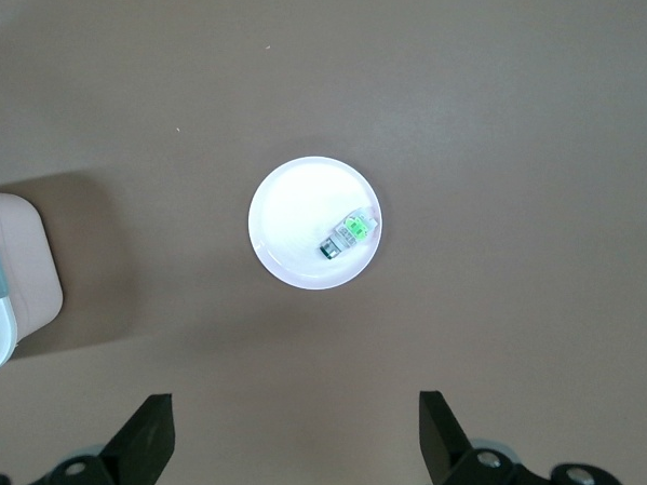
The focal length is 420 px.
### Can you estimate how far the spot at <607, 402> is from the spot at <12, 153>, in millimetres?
945

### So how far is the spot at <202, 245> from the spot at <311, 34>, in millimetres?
328

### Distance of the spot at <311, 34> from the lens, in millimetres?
561

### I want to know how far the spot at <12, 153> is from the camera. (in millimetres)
593

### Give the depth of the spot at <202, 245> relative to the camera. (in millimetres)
605

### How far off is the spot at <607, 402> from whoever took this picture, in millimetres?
618

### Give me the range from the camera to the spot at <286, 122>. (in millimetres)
577

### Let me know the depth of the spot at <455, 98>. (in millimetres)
566

